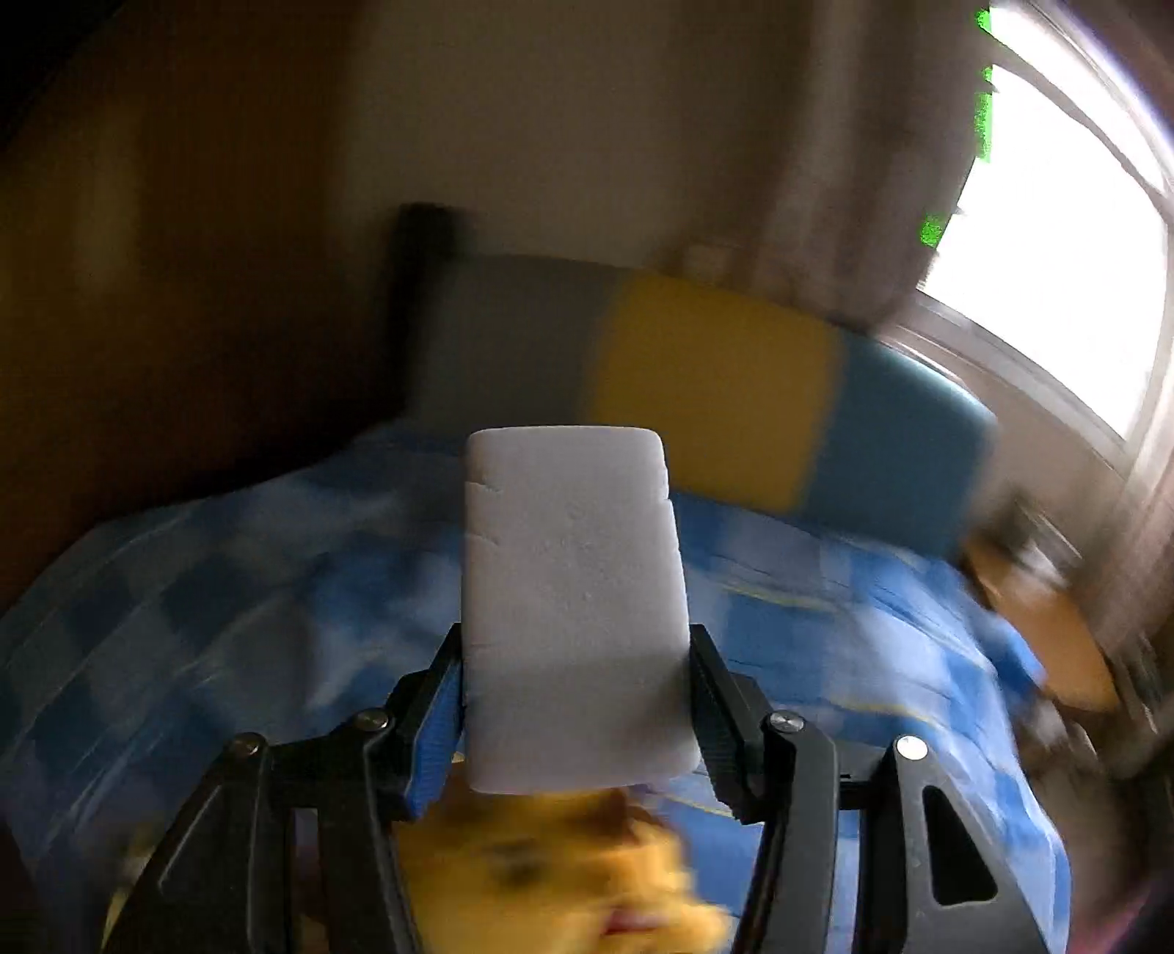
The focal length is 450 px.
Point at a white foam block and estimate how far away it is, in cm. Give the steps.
Pixel: (572, 591)
Endpoints: (462, 615), (684, 597)
Span in the image = √((684 − 462)² + (615 − 597)²) = 223 px
Actual span ≈ 5.6 cm
Depth = focal length × actual span ÷ span in the image = 450 × 5.6 ÷ 223 = 11.3 cm
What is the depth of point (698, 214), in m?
0.727
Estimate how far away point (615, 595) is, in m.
0.110
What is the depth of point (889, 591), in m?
0.537
